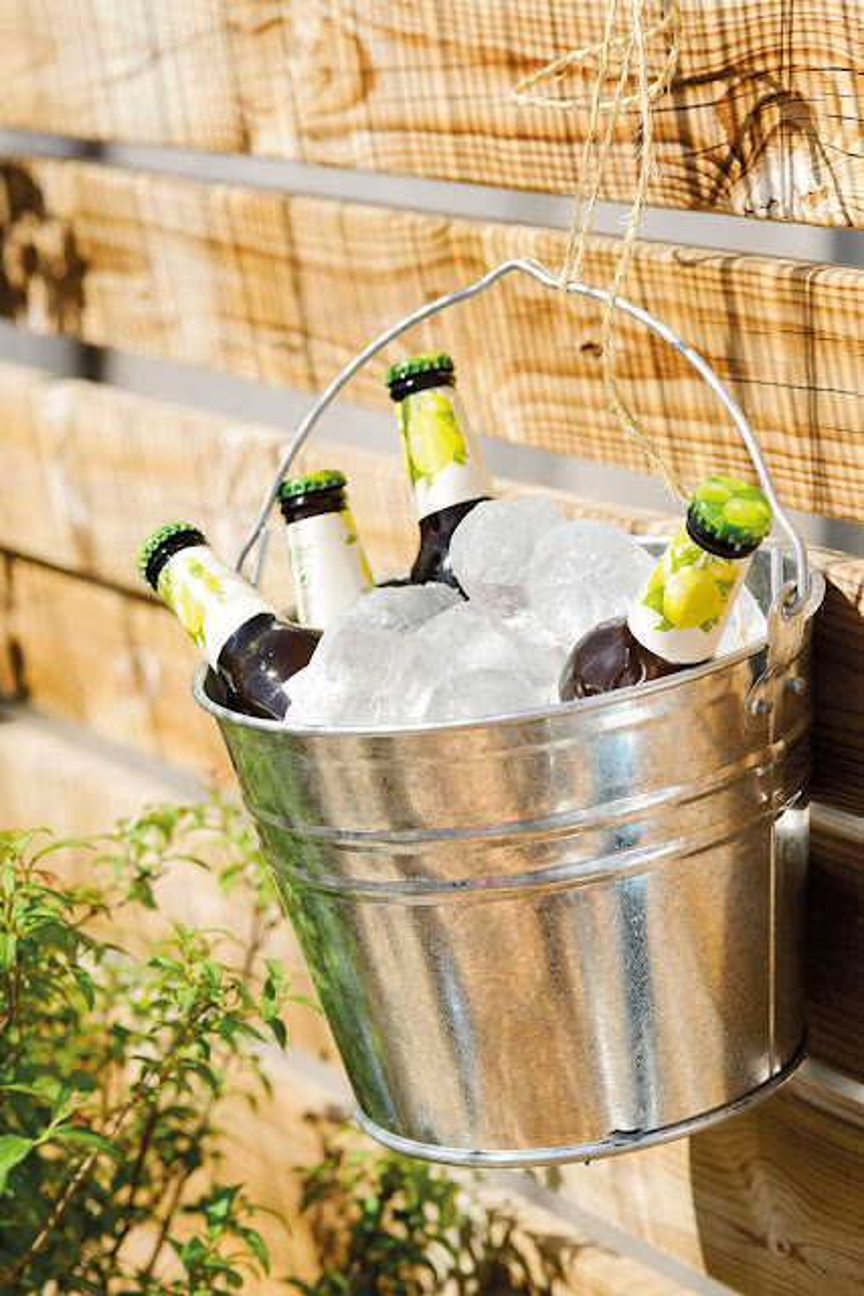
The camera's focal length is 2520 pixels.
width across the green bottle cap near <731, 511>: 1.2 inches.
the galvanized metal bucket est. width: 10.6 inches.
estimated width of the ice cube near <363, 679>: 2.2 inches.
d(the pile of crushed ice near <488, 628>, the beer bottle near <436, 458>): 4.6 inches.
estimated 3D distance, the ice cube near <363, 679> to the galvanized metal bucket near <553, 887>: 4.4 inches.
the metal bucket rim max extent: 9.2 inches.
